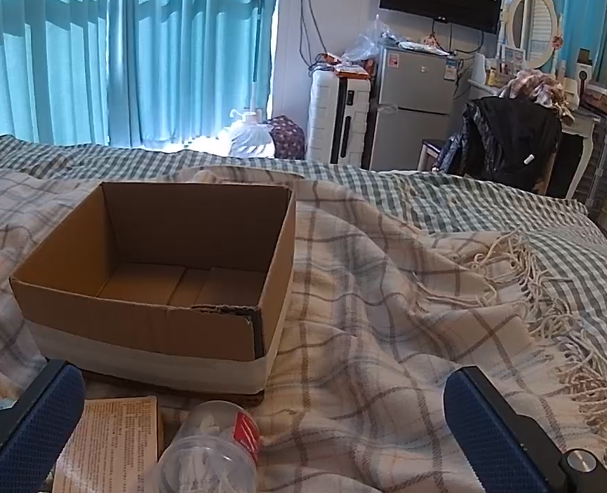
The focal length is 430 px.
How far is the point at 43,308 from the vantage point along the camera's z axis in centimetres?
30.1

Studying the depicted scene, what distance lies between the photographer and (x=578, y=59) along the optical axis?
2196mm

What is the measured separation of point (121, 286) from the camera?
0.46 metres

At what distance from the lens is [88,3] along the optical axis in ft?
5.54

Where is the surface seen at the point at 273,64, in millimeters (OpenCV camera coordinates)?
(-160, -1039, 2324)

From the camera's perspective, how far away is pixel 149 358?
31.2 centimetres

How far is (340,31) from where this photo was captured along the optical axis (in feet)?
7.24

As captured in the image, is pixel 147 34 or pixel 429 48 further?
pixel 147 34

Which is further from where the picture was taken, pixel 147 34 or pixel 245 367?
pixel 147 34

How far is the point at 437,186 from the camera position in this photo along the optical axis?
75.4 centimetres

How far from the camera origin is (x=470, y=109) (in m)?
1.44

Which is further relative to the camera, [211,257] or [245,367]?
[211,257]

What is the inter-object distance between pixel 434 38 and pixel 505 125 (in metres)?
1.11

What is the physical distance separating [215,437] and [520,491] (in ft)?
0.68

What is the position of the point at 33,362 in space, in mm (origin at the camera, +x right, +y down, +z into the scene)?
(-264, 117, 357)

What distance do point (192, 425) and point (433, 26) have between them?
2.48 m

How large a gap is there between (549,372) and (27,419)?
0.34 meters

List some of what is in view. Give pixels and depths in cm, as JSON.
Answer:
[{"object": "empty cardboard box", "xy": [162, 288], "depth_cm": 46.1}, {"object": "tan printed box", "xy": [116, 442], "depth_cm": 25.9}, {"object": "red cap", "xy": [211, 463], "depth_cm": 24.0}]
